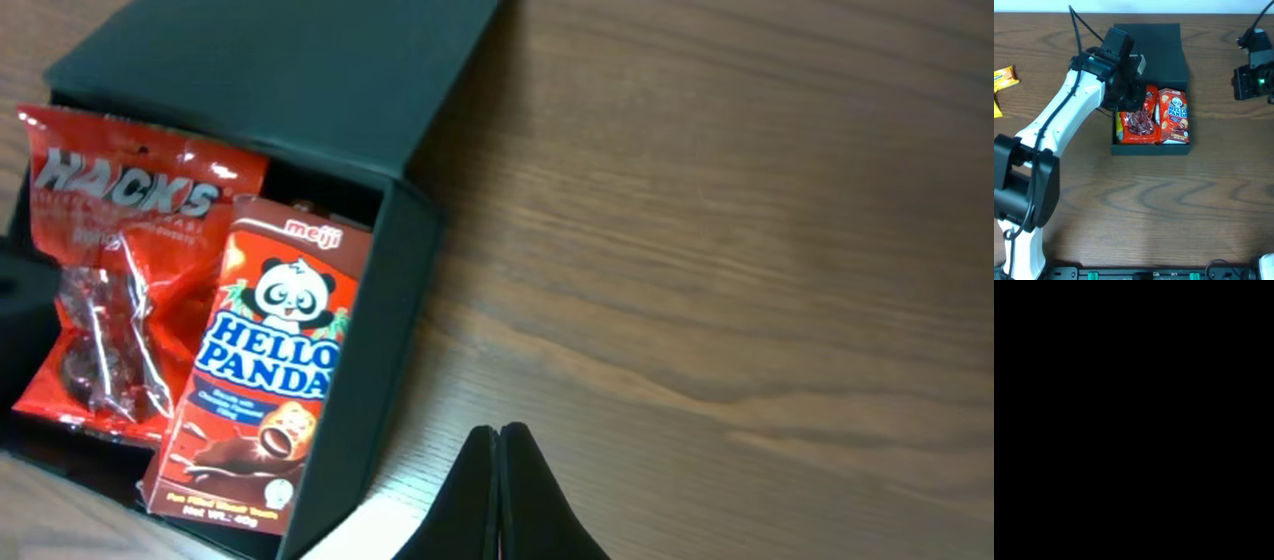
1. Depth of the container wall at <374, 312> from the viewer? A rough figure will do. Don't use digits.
Two hundred thirty-six millimetres
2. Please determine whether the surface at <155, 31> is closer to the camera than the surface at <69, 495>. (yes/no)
Yes
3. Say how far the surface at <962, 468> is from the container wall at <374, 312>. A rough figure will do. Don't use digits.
Two hundred ninety-three millimetres
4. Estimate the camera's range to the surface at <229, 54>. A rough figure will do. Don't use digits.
Two hundred fifty-five millimetres
